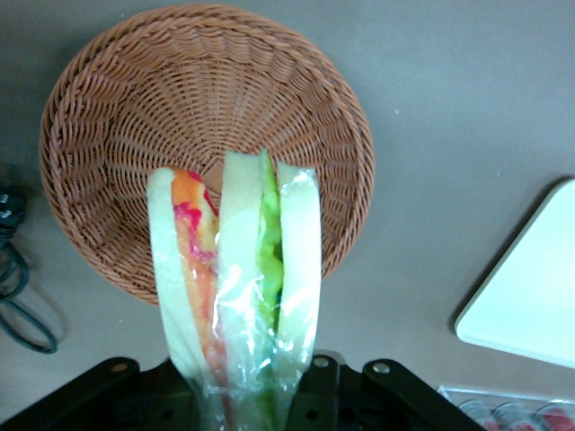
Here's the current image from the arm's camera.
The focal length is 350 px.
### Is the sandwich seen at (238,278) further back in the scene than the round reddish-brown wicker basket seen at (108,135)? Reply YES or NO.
NO.

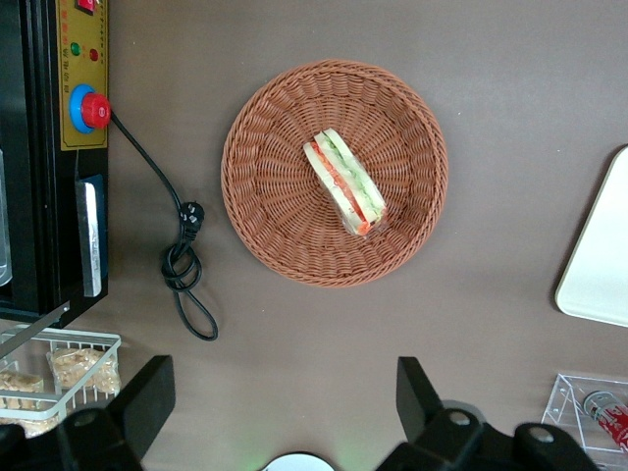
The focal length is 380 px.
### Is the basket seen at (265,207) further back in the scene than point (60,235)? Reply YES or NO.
YES.

